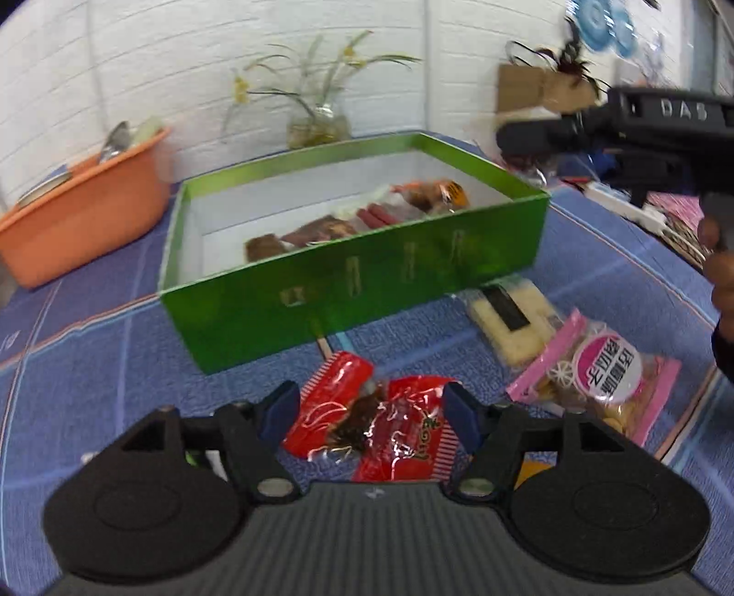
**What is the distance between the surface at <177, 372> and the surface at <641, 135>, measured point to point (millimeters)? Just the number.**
277

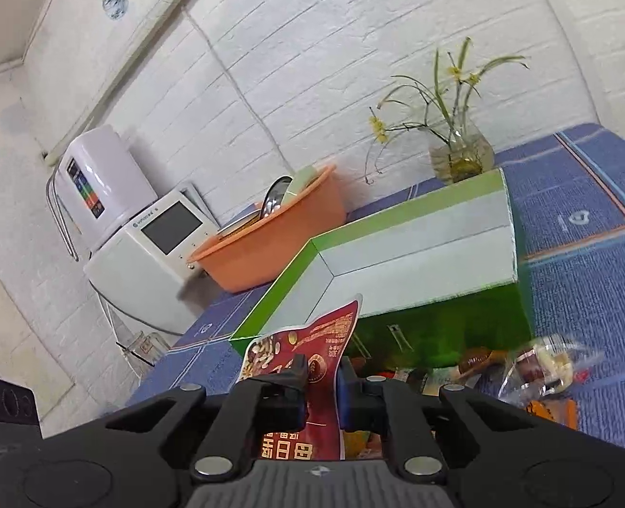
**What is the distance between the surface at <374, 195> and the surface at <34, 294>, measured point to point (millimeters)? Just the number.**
1069

